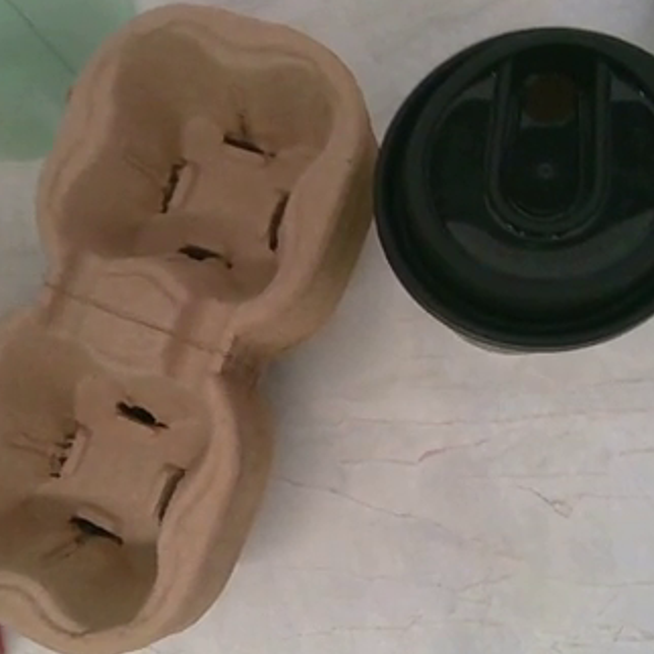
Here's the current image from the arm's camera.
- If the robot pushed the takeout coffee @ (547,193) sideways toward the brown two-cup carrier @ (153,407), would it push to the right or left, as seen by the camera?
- Left
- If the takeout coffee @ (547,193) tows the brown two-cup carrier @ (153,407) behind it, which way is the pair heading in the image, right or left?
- Right
